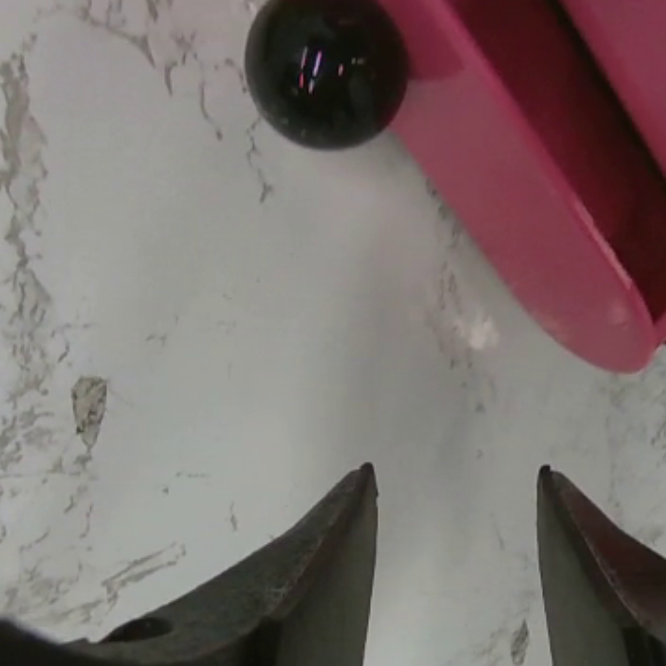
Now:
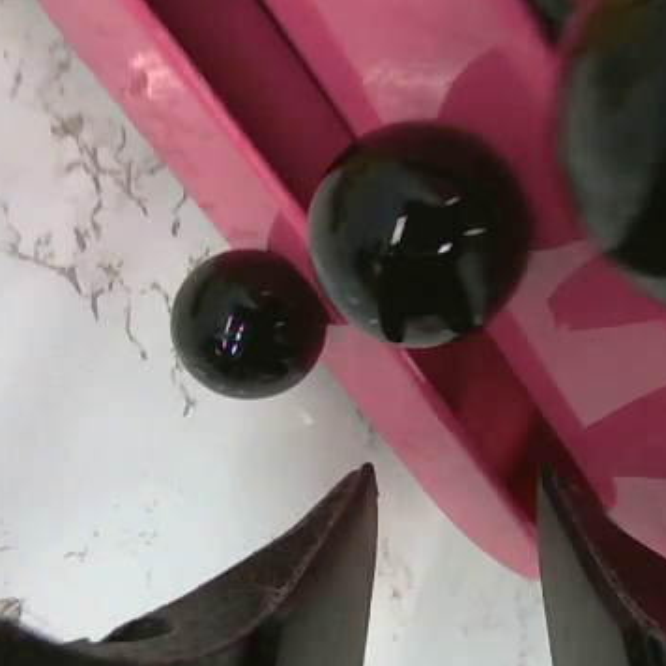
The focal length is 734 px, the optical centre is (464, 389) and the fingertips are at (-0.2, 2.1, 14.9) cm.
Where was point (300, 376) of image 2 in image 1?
[378, 129]
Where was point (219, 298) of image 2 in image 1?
[293, 32]
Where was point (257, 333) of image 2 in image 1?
[334, 69]
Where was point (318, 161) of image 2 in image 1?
out of view
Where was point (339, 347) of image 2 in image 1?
[421, 112]
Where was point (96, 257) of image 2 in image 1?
[168, 27]
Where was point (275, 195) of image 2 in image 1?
out of view
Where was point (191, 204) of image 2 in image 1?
out of view
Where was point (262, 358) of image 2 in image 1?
[341, 98]
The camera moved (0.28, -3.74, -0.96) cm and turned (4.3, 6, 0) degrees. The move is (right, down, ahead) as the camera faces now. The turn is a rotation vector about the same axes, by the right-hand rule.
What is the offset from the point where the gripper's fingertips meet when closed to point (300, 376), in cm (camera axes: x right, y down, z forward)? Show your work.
Match in image 1: (378, 129)
Lens distortion: small
Without the rotation = (378, 129) rotated by (-4.3, -6, 0) degrees = (302, 186)
Disparity in y = 186 - 376 = -190 px
Pixels from centre = 186 - 389 = -203 px
Depth = (focal length × move down - pixels from centre × move ahead) / disparity = (734 × (-3.74) - (-203) × (-0.96)) / (-190) = (-2745.16 - 194.88) / (-190) = -2940.04 / (-190) = 15.5 cm
Right of the camera = (x - centre x) × depth / focal length = (300 - 464) × 15.5 / 734 = -3.5 cm
Down from the camera = (y - centre y) × depth / focal length = (376 - 389) × 15.5 / 734 = -0.3 cm
Offset = (right, down, depth) - fingertips = (-3.5, -0.3, 15.5) - (-0.2, 2.1, 14.9) = (-3.3, -2.4, 0.6) cm
Would the fingertips close on that exact spot? no
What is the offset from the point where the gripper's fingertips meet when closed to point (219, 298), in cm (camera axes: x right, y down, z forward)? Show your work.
Match in image 1: (293, 32)
Lens distortion: small
Without the rotation = (293, 32) rotated by (-4.3, -6, 0) degrees = (217, 88)
Disparity in y = 88 - 298 = -210 px
Pixels from centre = 88 - 389 = -301 px
Depth = (focal length × move down - pixels from centre × move ahead) / disparity = (734 × (-3.74) - (-301) × (-0.96)) / (-210) = (-2745.16 - 288.96) / (-210) = -3034.12 / (-210) = 14.4 cm
Right of the camera = (x - centre x) × depth / focal length = (219 - 464) × 14.4 / 734 = -4.8 cm
Down from the camera = (y - centre y) × depth / focal length = (298 - 389) × 14.4 / 734 = -1.8 cm
Offset = (right, down, depth) - fingertips = (-4.8, -1.8, 14.4) - (-0.2, 2.1, 14.9) = (-4.6, -3.9, -0.5) cm
Would the fingertips close on that exact spot? no
